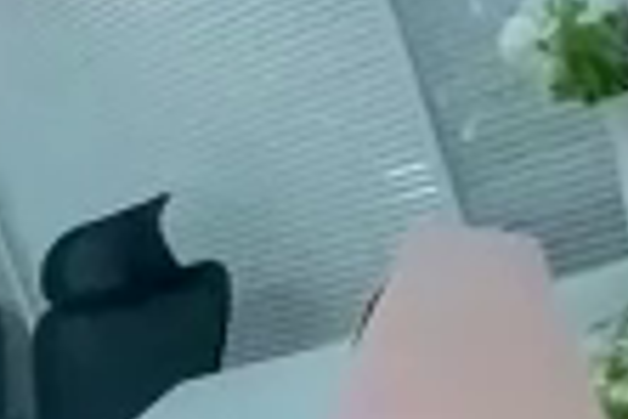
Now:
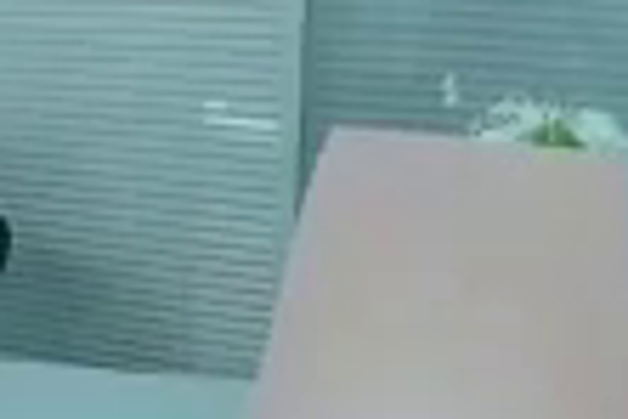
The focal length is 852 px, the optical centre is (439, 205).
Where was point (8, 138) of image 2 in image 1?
[214, 210]
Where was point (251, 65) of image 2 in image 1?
[373, 73]
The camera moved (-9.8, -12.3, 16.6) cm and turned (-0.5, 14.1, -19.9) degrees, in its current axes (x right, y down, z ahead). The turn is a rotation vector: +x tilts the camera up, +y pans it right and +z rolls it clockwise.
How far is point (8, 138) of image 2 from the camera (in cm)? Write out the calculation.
Match in image 1: (214, 210)
Lens distortion: too large to triangulate
Depth by eye ≈ 134.1 cm
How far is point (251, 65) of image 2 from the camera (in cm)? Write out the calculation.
Match in image 1: (373, 73)
Lens distortion: small
With the camera's turn undone = (373, 73) rotated by (0.5, -14.1, 19.9) degrees = (212, 7)
Parallax in y = 7 - 65 = -58 px
Pixels from centre = 7 - 205 = -198 px
Depth = (focal length * move down - pixels from centre * move ahead) / parallax = (852 * (-12.3) - (-198) * 16.6) / (-58) = (-10479.6 - (-3286.8)) / (-58) = -7192.8 / (-58) = 124.0 cm
